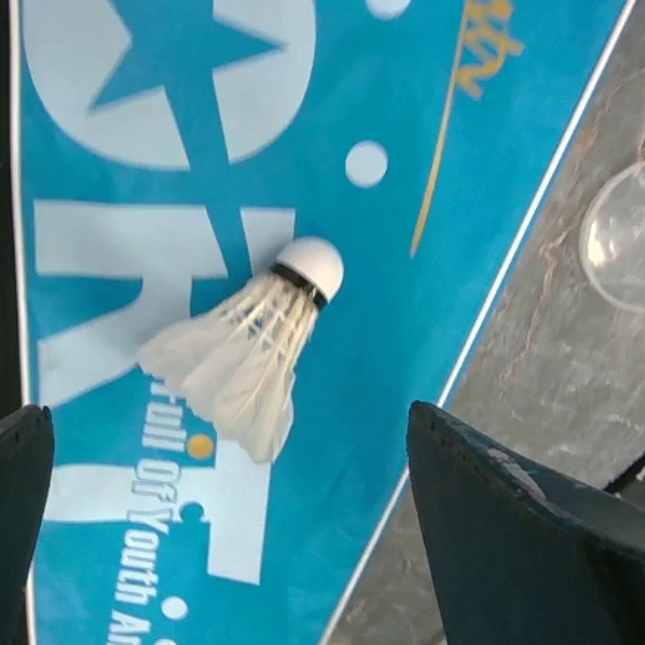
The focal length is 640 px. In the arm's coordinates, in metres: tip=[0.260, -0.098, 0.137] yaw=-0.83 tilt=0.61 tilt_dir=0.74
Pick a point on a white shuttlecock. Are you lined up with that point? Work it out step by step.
White shuttlecock: pixel (223, 354)
Going straight down, the gripper lands at: (229, 322)
Offset right in the image ≈ -0.002 m
Offset up in the image ≈ -0.009 m
Image right, in the arm's axes = (cos(yaw), sin(yaw)) = (cos(-0.83), sin(-0.83)) = (0.675, -0.738)
Image up, in the arm's axes = (-sin(yaw), cos(yaw)) = (0.738, 0.675)
Move = offset right × image right + offset up × image up = -0.002 × (0.675, -0.738) + (-0.009) × (0.738, 0.675) = (-0.008, -0.005) m
New position = tip + move = (0.260, -0.098) + (-0.008, -0.005) = (0.252, -0.103) m
Distance to move = √((-0.008)² + (-0.005)²) = 0.009 m
Lined up (within 0.02 m)? 0.009 < 0.02, so yes
